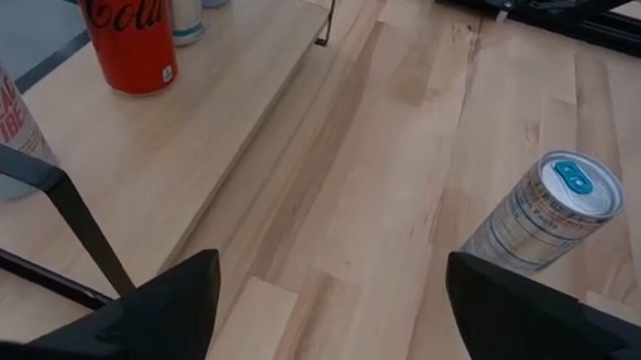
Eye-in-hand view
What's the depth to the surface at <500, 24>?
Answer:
I'd estimate 0.640 m.
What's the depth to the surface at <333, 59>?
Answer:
I'd estimate 0.524 m.
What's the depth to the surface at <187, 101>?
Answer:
I'd estimate 0.375 m.
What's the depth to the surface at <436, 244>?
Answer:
I'd estimate 0.372 m.
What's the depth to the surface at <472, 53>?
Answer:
I'd estimate 0.579 m.
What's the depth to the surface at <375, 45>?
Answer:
I'd estimate 0.556 m.
